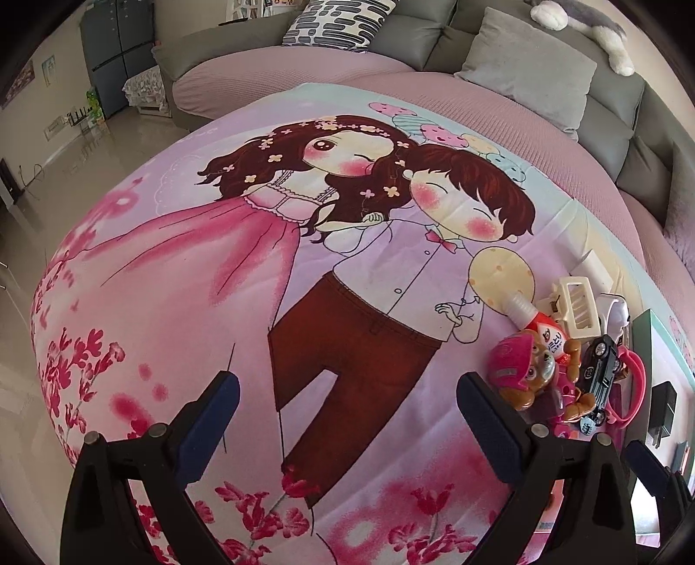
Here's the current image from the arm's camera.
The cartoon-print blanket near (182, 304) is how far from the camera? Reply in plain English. About 142 millimeters.
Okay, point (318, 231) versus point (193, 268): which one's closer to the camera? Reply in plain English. Going with point (193, 268).
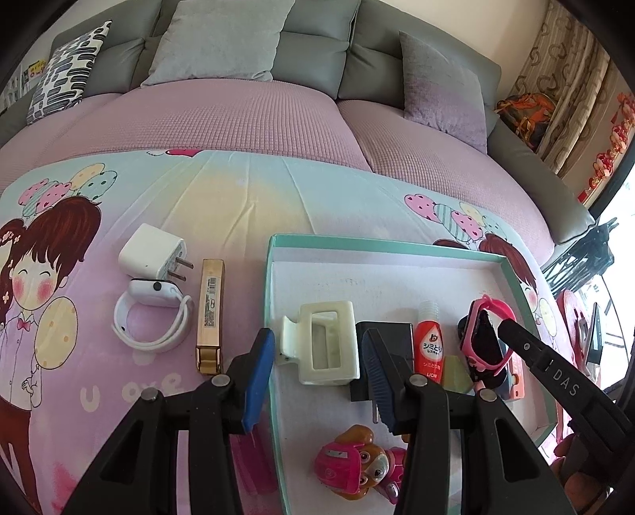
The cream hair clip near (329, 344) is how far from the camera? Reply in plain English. About 139 millimeters.
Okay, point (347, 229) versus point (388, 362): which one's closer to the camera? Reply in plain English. Going with point (388, 362).
